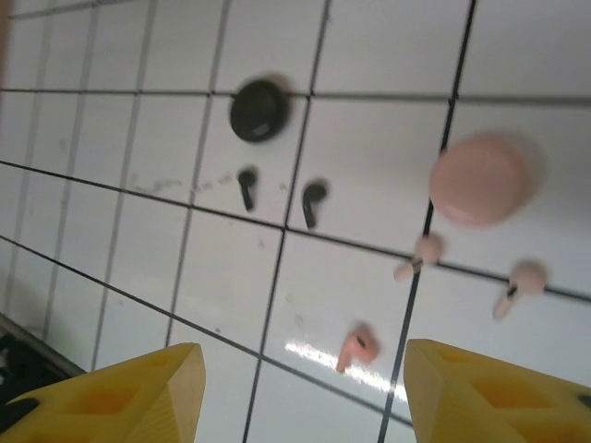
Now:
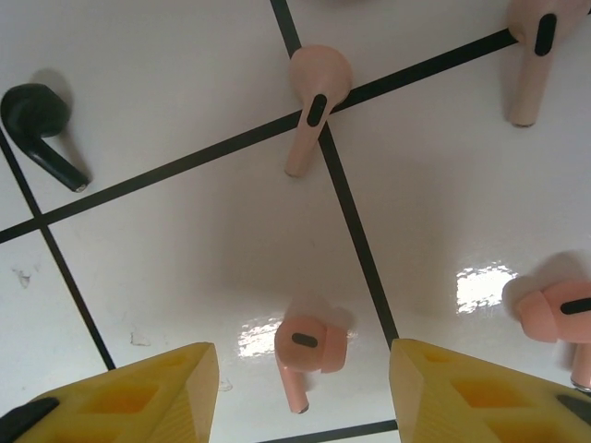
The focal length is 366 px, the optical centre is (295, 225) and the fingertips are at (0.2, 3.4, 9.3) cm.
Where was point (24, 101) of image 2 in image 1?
[313, 188]
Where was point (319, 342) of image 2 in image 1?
[365, 346]
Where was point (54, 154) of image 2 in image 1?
[310, 210]
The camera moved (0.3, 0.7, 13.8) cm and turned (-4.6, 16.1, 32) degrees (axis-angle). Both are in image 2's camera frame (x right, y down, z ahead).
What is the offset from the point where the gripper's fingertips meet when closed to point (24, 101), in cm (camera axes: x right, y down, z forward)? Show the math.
Same point in image 1: (313, 188)
Lens distortion: small
Without the rotation = (313, 188) rotated by (4.6, -16.1, -32) degrees = (181, 183)
Shift in x = 181 - 24 = 157 px
Pixels from centre = 181 - 295 = -114 px
Depth = (focal length · move right - pixels from centre · move ahead) / shift = (366 · 0.3 - (-114) · 13.8) / 157 = (109.8 - (-1573.2)) / 157 = 1683 / 157 = 10.7 cm
Right of the camera = (x - centre x) · depth / focal length = (24 - 295) · 10.7 / 366 = -7.9 cm
Down from the camera = (y - centre y) · depth / focal length = (101 - 225) · 10.7 / 366 = -3.6 cm
From the fingertips = (right, down, depth) - fingertips = (-7.9, -3.6, 10.7) - (0.2, 3.4, 9.3) = (-8.1, -7.0, 1.4) cm
Would the fingertips close on that exact spot? no
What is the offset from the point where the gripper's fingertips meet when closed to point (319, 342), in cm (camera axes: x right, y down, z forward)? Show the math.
Same point in image 1: (365, 346)
Lens distortion: small
Without the rotation = (365, 346) rotated by (4.6, -16.1, -32) degrees = (309, 287)
Shift in y = 287 - 342 = -55 px
Pixels from centre = 287 - 225 = 62 px
Depth = (focal length · move down - pixels from centre · move ahead) / shift = (366 · 0.7 - 62 · 13.8) / (-55) = (256.2 - 855.6) / (-55) = -599.4 / (-55) = 10.9 cm
Right of the camera = (x - centre x) · depth / focal length = (319 - 295) · 10.9 / 366 = 0.7 cm
Down from the camera = (y - centre y) · depth / focal length = (342 - 225) · 10.9 / 366 = 3.5 cm
From the fingertips = (right, down, depth) - fingertips = (0.7, 3.5, 10.9) - (0.2, 3.4, 9.3) = (0.5, 0.1, 1.6) cm
Would the fingertips close on that exact spot? maybe
